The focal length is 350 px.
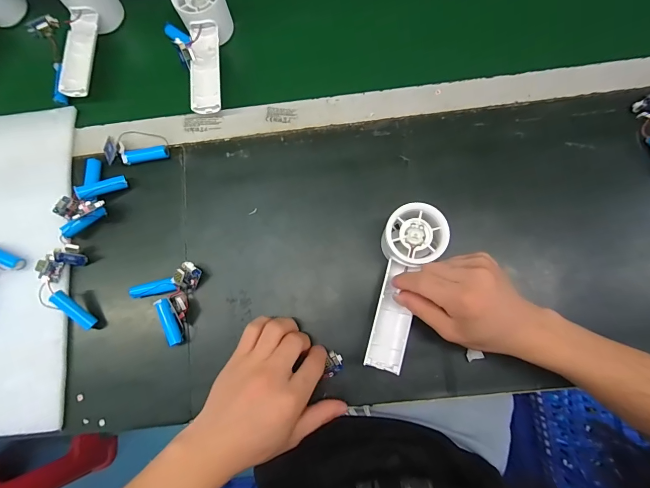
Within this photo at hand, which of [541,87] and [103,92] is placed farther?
[103,92]

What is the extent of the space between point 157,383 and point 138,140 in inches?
10.79

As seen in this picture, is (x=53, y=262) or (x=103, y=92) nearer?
(x=53, y=262)

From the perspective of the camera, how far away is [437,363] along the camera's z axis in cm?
35.2

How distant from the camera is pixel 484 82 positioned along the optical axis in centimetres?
40.3

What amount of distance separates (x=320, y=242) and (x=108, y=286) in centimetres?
24.2

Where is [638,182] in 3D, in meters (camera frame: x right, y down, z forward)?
(0.339, -0.067, 0.379)

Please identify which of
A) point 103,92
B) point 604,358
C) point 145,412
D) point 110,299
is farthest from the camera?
point 103,92

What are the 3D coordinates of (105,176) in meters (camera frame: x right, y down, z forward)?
(-0.255, -0.079, 0.402)

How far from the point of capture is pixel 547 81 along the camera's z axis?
1.309ft

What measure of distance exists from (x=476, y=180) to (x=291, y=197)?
0.204m

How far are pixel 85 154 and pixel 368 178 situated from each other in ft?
1.099

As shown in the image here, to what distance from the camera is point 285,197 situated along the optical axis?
0.385 meters

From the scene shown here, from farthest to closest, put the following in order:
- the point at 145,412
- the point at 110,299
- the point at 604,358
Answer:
the point at 110,299 → the point at 145,412 → the point at 604,358

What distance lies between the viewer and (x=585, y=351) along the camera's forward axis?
28.8 cm

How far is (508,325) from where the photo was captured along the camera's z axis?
0.282 m

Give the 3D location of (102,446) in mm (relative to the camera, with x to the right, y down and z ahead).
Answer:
(-671, 613, 1038)

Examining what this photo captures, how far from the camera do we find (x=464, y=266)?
0.961ft

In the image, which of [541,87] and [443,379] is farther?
[541,87]

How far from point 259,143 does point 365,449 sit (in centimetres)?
40.3

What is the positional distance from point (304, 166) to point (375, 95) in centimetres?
12.0

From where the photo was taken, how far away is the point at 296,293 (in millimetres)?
372

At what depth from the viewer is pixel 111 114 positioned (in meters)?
0.453
